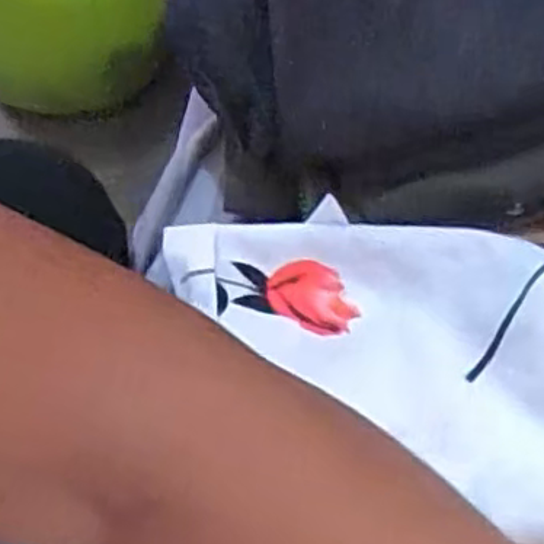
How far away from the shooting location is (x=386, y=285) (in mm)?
470

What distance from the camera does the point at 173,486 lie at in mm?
236

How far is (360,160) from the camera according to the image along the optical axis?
0.489 m

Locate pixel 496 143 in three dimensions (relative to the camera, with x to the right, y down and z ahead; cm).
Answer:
(13.0, -7.5, 47.8)

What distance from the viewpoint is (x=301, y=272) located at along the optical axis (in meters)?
0.477

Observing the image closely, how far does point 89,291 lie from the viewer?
0.234 metres

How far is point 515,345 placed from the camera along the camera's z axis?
448 mm

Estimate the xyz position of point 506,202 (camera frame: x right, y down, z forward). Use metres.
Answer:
(0.142, -0.042, 0.501)

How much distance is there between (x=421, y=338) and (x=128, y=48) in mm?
657

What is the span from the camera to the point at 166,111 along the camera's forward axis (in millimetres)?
1053

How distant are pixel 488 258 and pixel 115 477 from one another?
0.281 meters

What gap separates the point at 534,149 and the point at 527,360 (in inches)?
4.88

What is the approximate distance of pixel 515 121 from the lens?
0.478 meters

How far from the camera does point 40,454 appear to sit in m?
0.234

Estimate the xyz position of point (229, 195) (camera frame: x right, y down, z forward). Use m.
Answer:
(-0.026, -0.047, 0.505)
